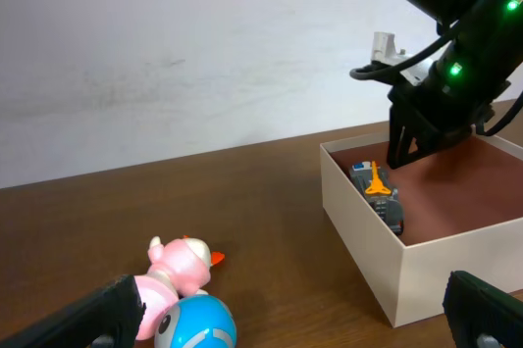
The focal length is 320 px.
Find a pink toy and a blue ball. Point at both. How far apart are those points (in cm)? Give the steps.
Pink toy: pixel (179, 273), depth ≈ 29.8 cm
Blue ball: pixel (195, 327), depth ≈ 22.1 cm
Difference in the image plane ≈ 4.2 cm
Depth difference = 29.8 − 22.1 = 7.7 cm
Distance = √(difference in the image plane² + depth difference²) = √(4.2² + 7.7²) = 8.8 cm
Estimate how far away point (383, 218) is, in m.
0.336
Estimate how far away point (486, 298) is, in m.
0.076
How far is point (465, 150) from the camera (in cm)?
39.9
